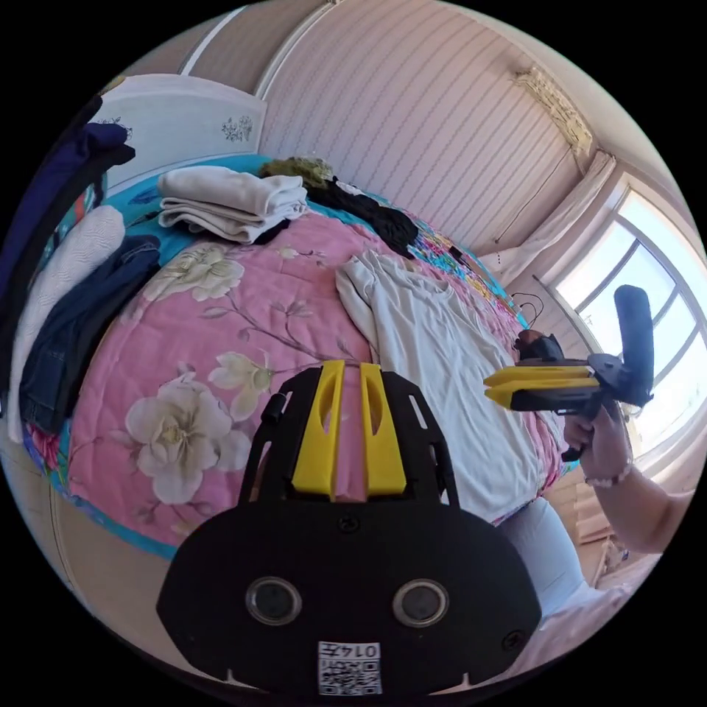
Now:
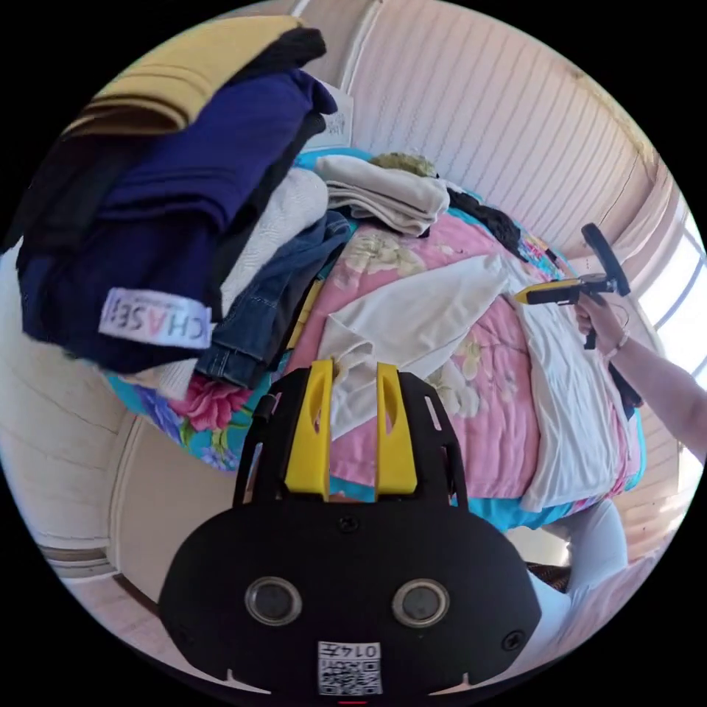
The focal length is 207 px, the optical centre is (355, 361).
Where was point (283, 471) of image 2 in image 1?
on the gripper
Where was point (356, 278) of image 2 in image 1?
[143, 308]
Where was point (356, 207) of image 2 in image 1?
[189, 221]
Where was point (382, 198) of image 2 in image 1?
[212, 207]
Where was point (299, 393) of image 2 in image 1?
on the gripper
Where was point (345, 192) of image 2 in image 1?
[179, 207]
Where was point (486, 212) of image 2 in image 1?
[378, 212]
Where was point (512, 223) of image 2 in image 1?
[410, 222]
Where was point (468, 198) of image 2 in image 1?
[363, 199]
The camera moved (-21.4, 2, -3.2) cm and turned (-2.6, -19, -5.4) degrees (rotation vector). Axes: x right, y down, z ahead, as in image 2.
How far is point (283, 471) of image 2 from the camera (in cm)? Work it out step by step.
In image 1: it moves with the camera, so can't triangulate
Depth by eye ≈ 6.3 cm
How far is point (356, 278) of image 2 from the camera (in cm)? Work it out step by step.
In image 1: (143, 308)
Lens distortion: too large to triangulate
Depth by eye ≈ 30.6 cm
